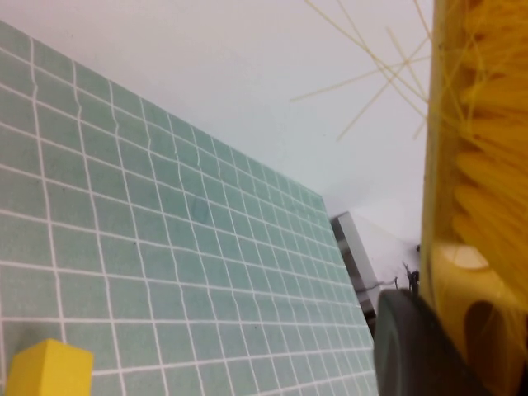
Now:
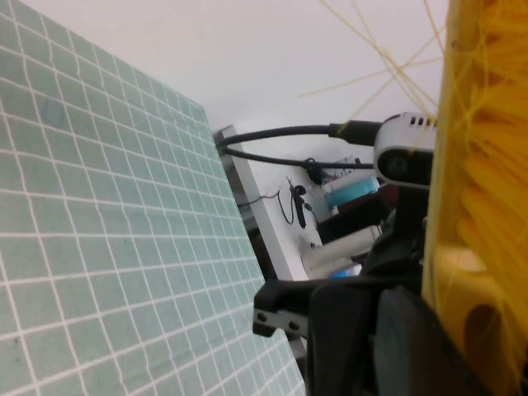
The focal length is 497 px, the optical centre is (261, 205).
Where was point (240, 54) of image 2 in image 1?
[360, 148]
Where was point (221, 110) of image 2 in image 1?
[339, 198]
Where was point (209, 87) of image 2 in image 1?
[329, 179]
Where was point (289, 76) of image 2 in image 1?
[408, 166]
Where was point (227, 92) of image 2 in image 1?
[345, 183]
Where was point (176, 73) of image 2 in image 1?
[299, 168]
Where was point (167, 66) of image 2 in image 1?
[292, 162]
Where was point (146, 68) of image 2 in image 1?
[273, 165]
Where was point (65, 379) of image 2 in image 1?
out of view
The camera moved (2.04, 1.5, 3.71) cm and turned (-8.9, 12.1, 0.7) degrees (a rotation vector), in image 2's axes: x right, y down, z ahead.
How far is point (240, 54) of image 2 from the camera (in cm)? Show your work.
Match in image 1: (360, 148)
Lens distortion: small
Without the rotation = (360, 148) rotated by (8.9, -12.1, -0.7) degrees = (254, 69)
Shift in y = 69 - 54 = 15 px
Pixels from centre = 69 - 205 = -136 px
Depth = (focal length * move down - pixels from centre * move ahead) / shift = (497 * 1.5 - (-136) * 3.71) / 15 = (745.5 - (-504.56)) / 15 = 1250.06 / 15 = 83.3 cm
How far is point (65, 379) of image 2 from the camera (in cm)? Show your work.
Match in image 1: out of view, so can't triangulate
Depth ≈ 40.1 cm
